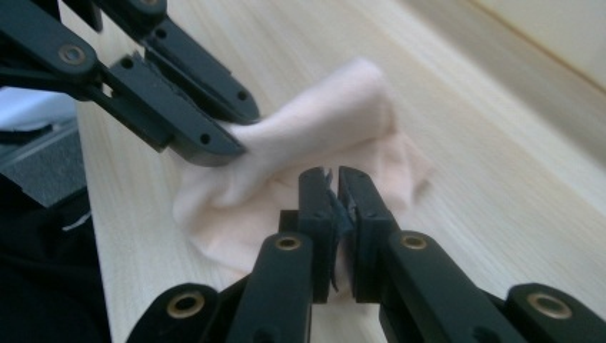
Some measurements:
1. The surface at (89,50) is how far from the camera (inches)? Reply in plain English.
Relative to the camera, the surface at (89,50) sits at a depth of 3.0 inches.
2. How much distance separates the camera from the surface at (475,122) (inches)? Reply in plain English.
Along the camera's viewing axis, the surface at (475,122) is 5.8 inches out.
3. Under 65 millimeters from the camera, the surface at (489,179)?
no
